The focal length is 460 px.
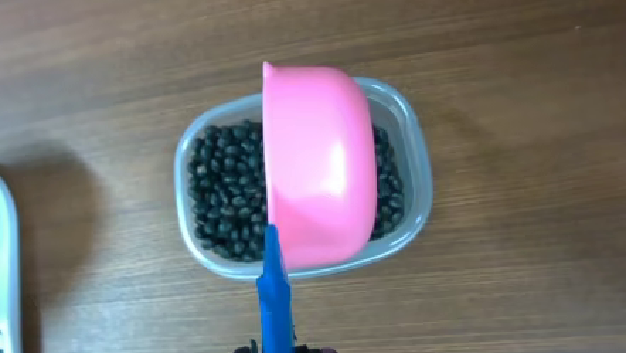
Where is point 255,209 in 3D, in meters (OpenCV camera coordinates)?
(-0.038, 0.021, 0.297)

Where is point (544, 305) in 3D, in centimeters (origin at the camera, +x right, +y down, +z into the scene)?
(16.0, 9.0, 32.0)

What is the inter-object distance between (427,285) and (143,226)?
9.03 inches

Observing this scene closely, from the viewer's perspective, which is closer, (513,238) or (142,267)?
(513,238)

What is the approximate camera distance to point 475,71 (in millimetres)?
369

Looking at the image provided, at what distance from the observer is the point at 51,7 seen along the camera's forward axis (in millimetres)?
439

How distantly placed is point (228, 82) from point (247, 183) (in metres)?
0.13

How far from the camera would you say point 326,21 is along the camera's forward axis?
1.300ft

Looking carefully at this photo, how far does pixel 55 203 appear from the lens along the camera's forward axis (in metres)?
0.39

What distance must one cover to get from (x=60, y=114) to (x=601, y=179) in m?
0.45

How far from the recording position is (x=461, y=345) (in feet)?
1.05

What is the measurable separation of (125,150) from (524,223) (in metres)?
0.32

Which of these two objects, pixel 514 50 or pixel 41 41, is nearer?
pixel 514 50

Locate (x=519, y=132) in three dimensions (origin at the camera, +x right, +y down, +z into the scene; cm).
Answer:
(15.3, -3.2, 35.2)

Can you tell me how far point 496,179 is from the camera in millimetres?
346

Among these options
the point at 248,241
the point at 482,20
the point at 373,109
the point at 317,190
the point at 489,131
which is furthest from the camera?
the point at 482,20

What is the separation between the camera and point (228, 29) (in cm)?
40.7

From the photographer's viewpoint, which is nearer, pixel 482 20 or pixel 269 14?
pixel 482 20

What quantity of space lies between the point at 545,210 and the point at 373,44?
18.4 cm

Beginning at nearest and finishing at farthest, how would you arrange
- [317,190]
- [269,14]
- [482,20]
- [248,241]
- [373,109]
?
[317,190] < [248,241] < [373,109] < [482,20] < [269,14]

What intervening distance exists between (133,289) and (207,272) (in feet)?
0.21

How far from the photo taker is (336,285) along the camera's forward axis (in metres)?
0.34

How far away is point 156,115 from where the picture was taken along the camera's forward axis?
0.40m
